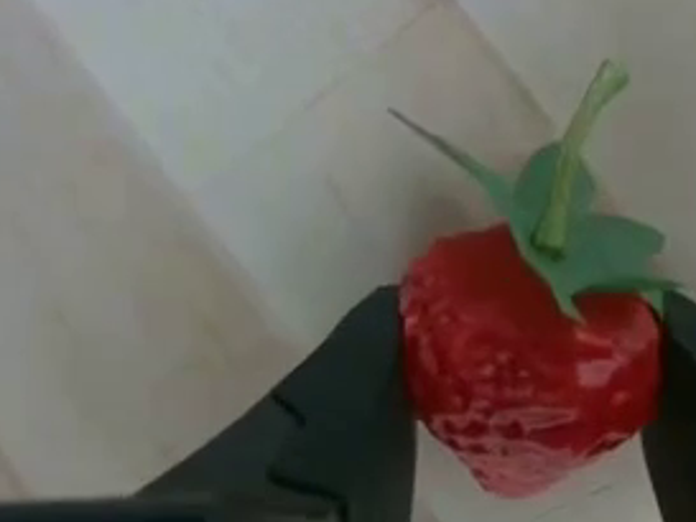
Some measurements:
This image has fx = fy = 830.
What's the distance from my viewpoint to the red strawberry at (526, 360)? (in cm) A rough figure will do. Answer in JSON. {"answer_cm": 9}
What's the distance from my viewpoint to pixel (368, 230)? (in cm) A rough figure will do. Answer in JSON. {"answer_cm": 11}
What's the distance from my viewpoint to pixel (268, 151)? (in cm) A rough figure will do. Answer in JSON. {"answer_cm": 11}
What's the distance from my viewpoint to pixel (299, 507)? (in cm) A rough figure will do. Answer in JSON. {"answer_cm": 6}
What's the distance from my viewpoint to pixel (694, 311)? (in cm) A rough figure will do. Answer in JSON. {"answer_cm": 9}
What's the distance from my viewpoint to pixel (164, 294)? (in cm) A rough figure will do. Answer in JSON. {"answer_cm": 12}
